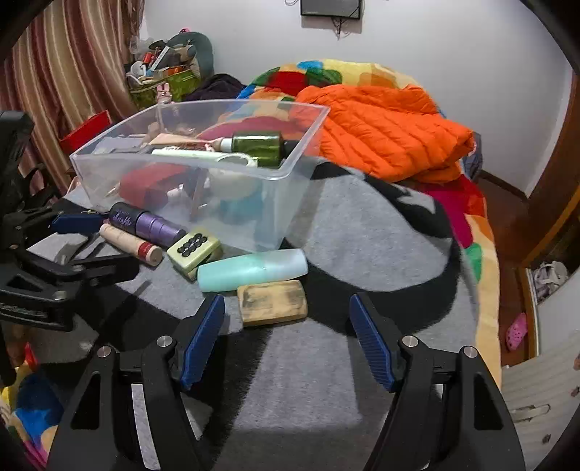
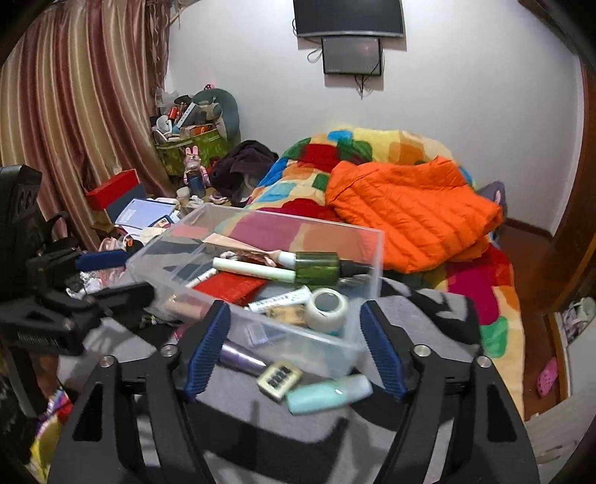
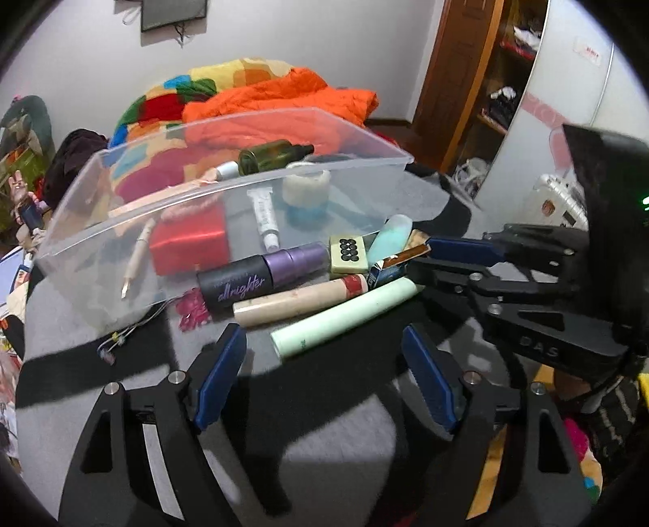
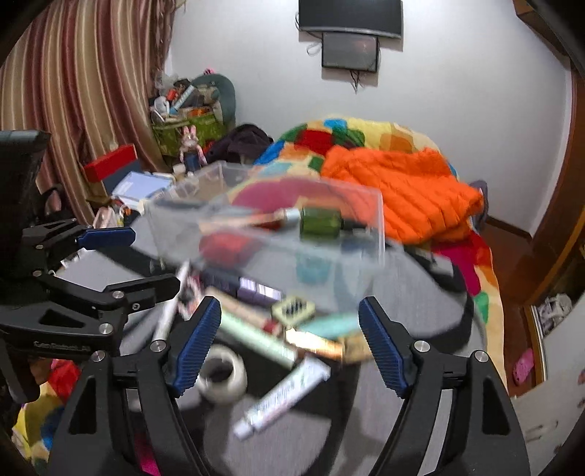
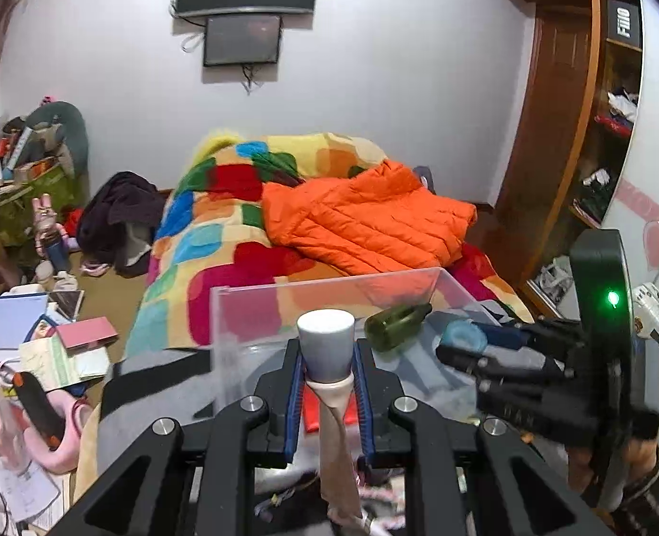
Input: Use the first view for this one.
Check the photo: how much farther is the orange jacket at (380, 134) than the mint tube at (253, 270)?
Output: approx. 25.0 centimeters
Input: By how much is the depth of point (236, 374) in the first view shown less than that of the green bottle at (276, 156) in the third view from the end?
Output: 13.2 centimeters
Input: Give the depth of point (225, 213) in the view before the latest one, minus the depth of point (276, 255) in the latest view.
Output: -20.6 centimeters
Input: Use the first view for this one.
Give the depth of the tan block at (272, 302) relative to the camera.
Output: approx. 12.8 centimeters
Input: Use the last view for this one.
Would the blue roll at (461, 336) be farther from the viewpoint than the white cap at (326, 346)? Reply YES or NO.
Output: YES
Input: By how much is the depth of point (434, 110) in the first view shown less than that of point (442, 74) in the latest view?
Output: 107.8 centimeters
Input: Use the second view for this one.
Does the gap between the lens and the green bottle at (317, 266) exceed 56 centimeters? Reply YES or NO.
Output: NO
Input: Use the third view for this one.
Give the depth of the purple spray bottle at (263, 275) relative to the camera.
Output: approx. 14.5 centimeters
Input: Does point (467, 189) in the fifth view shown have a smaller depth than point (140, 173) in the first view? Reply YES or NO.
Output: NO
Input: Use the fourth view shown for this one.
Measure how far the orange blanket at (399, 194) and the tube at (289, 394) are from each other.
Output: approx. 50.2 centimeters
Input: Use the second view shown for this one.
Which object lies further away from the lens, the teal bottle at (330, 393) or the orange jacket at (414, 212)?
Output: the orange jacket
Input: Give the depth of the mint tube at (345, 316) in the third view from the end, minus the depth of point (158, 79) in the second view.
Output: -128.0 centimeters
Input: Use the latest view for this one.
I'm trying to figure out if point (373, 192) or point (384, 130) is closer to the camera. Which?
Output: point (373, 192)
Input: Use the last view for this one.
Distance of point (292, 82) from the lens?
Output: approx. 139.3 centimeters
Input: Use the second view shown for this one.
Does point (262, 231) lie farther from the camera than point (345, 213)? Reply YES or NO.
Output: NO
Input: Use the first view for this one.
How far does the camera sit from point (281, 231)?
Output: approx. 15.6 centimeters
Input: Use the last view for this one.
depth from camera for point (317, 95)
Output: approx. 148.1 centimeters
